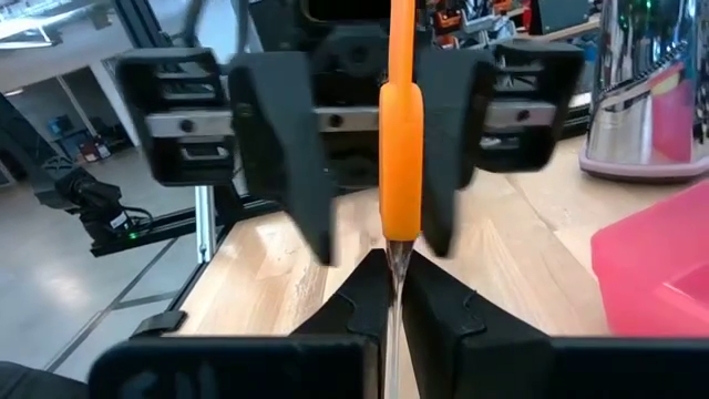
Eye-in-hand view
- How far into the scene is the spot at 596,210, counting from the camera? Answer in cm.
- Maybe 35.8 cm.
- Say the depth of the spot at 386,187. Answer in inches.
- Somewhere near 3.3 in.
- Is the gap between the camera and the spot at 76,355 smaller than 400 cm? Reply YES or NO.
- YES.
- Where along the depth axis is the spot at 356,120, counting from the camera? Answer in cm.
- Roughly 15.0 cm.
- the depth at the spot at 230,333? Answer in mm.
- Its depth is about 363 mm.
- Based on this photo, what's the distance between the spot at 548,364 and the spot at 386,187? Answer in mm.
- Around 54 mm, point to point.
